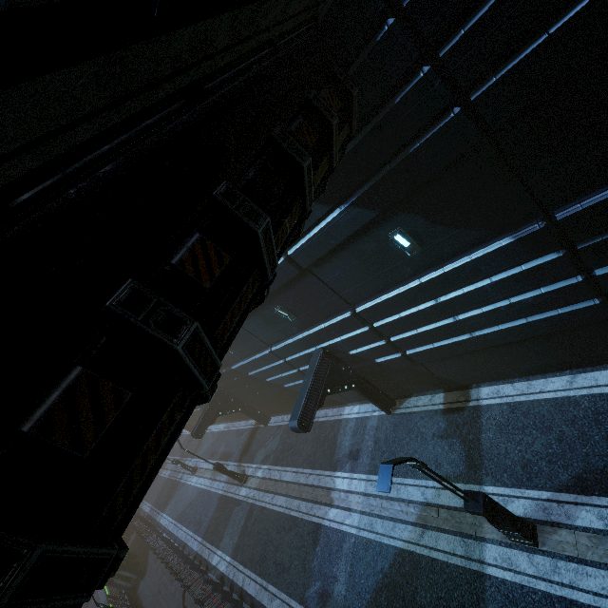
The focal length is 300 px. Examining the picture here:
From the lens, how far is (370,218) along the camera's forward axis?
7891 millimetres

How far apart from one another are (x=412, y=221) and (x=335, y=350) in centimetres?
696

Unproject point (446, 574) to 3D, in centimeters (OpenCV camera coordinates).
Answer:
(428, 815, 916)

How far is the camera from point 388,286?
383 inches

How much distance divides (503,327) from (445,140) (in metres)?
6.00

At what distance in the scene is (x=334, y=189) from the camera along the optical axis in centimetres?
760

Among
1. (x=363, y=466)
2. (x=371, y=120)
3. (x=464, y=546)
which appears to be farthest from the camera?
(x=363, y=466)

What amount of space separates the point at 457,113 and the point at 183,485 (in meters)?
34.7

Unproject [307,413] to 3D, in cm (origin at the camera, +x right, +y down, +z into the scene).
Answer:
(13, 422, 1169)

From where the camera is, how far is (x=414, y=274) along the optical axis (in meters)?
9.28

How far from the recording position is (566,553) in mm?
7527

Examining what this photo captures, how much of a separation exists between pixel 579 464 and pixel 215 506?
879 inches

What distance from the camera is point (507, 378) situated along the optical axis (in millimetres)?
11203

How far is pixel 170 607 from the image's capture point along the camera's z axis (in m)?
19.0

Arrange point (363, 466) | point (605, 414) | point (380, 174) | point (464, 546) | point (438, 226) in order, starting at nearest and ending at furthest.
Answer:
point (380, 174) < point (438, 226) < point (605, 414) < point (464, 546) < point (363, 466)

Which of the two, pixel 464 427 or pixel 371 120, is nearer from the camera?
pixel 371 120

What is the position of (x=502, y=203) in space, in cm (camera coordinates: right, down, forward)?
(441, -223, 677)

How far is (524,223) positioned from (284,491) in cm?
1726

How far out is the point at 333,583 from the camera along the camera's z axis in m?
11.7

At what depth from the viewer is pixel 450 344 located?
34.4ft

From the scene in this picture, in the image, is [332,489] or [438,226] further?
[332,489]

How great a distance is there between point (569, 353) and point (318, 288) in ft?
26.5

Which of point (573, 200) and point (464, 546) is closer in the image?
point (573, 200)
